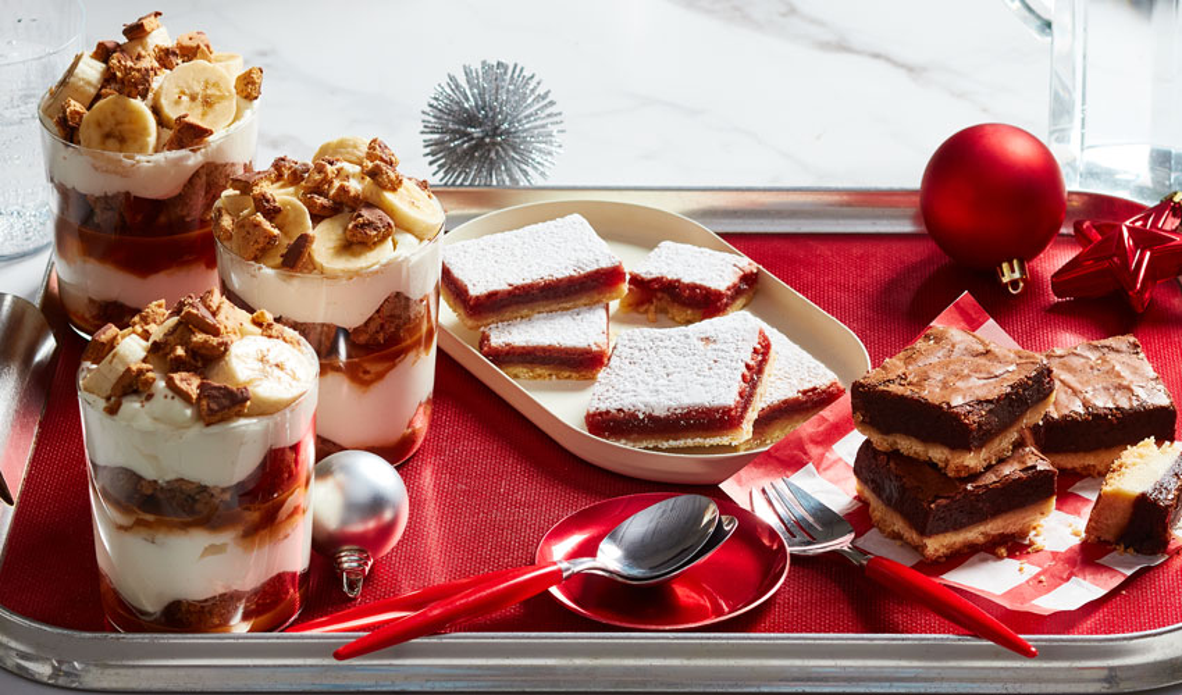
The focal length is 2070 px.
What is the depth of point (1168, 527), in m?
0.786
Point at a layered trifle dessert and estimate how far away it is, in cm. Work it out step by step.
Position in the image: (200, 467)
Opposite edges: (192, 295), (206, 631)
Span in the image = sqrt((206 - 192)^2 + (631 - 295)^2) = 336 px
Real span ≈ 11.4 cm
Depth = focal length * real span / span in the image = 2070 * 11.4 / 336 = 70.2 cm
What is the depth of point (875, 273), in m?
0.967
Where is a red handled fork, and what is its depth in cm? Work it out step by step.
Position in the image: (893, 576)
Opposite edges: (751, 492), (1038, 653)
Span in the image = sqrt((1038 - 751)^2 + (653 - 492)^2) = 329 px
Real span ≈ 12.5 cm
Depth = focal length * real span / span in the image = 2070 * 12.5 / 329 = 78.6 cm
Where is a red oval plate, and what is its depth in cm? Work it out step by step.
Position in the image: (676, 595)
Opposite edges: (540, 562), (784, 576)
Span in the image = sqrt((784 - 540)^2 + (576 - 562)^2) = 244 px
Real span ≈ 9.1 cm
Depth = focal length * real span / span in the image = 2070 * 9.1 / 244 = 77.2 cm
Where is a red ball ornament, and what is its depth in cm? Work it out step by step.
Position in the image: (993, 199)
Opposite edges: (974, 125), (1018, 291)
Span in the image = sqrt((1018 - 974)^2 + (291 - 125)^2) = 172 px
Real span ≈ 7.8 cm
Depth = focal length * real span / span in the image = 2070 * 7.8 / 172 = 93.9 cm
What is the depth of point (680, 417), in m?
0.840
